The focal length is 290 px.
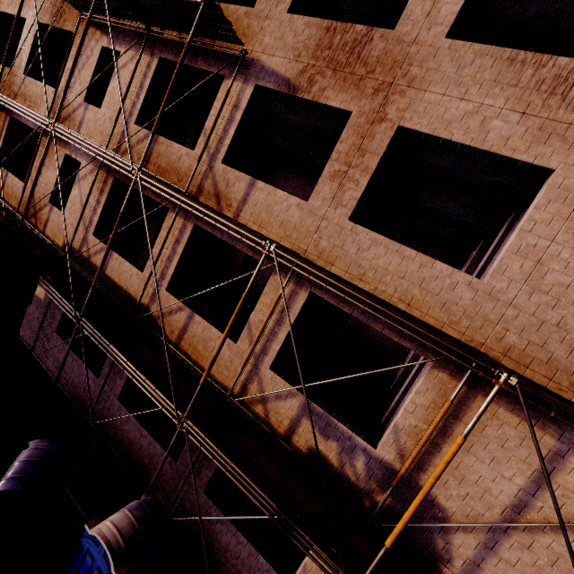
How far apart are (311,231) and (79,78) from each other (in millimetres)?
11251

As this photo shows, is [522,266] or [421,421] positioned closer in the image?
[522,266]

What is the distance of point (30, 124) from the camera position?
12.0 meters

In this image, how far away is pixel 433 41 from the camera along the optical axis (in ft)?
19.2

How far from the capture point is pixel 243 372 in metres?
7.36

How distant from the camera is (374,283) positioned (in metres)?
6.14

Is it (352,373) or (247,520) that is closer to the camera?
(247,520)

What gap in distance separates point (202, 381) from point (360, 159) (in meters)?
5.80

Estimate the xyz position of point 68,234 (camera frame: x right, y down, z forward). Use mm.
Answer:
(-8061, -1937, 10594)

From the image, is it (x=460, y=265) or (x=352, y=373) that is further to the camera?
(x=460, y=265)

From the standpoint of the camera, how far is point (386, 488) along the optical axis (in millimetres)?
5887

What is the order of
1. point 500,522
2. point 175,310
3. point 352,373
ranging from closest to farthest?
point 500,522 → point 175,310 → point 352,373

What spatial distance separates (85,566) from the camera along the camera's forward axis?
5277 mm

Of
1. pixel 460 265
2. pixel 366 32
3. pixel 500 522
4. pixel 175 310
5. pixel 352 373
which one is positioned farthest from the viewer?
pixel 460 265

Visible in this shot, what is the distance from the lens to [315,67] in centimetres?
688

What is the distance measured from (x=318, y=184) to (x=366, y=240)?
1782mm

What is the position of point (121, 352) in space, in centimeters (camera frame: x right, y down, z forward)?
(-397, 158, 689)

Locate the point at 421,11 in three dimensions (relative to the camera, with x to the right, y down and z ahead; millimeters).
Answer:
(2807, -5736, 5969)

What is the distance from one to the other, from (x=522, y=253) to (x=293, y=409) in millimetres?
5588

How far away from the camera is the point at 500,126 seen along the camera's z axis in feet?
17.5

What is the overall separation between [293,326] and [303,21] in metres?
7.50

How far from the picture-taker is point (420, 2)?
5988 millimetres

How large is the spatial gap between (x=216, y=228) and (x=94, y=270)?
5230 millimetres
